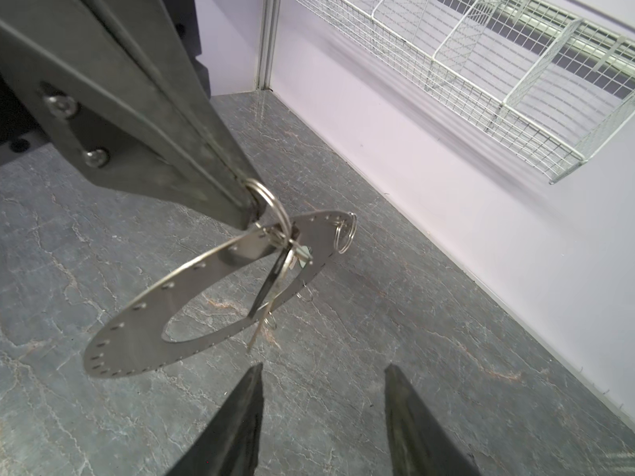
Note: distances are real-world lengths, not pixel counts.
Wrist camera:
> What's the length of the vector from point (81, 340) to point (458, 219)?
648 mm
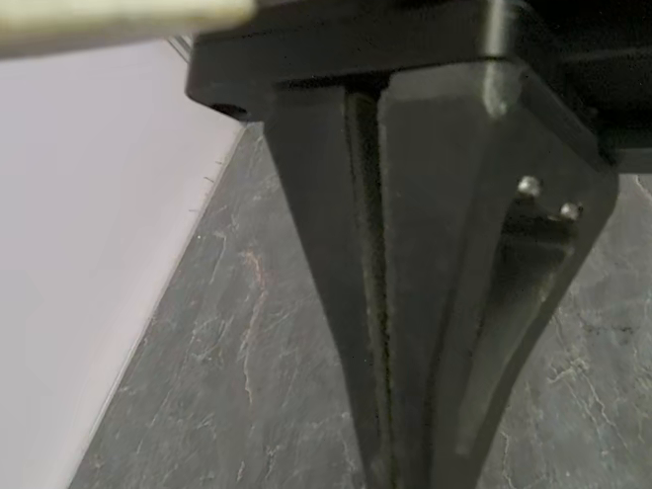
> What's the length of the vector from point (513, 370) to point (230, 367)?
436 mm
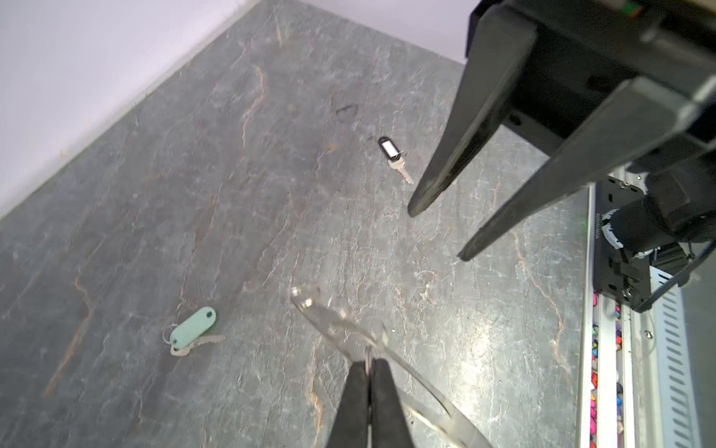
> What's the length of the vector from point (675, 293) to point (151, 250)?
703 mm
